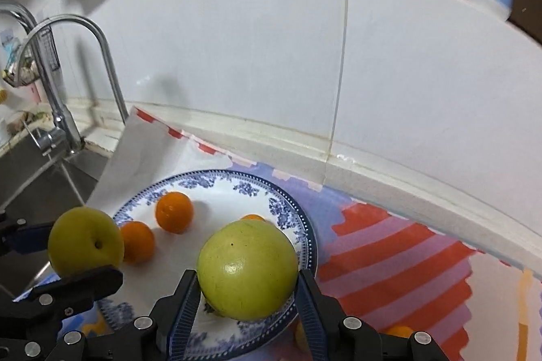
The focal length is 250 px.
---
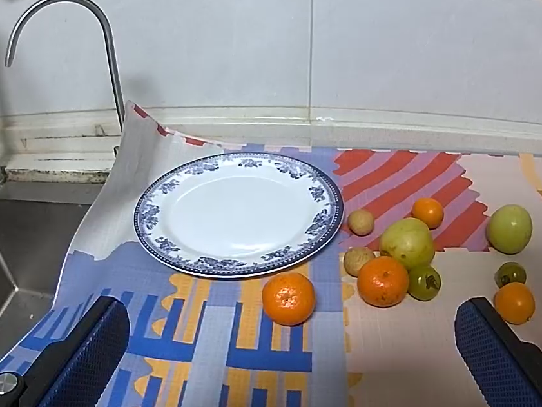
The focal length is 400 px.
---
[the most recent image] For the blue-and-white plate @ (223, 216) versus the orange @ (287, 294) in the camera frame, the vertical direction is up.
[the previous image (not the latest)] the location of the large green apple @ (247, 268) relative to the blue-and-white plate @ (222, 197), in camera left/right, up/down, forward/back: 0.03 m to the right, 0.04 m down and 0.18 m back
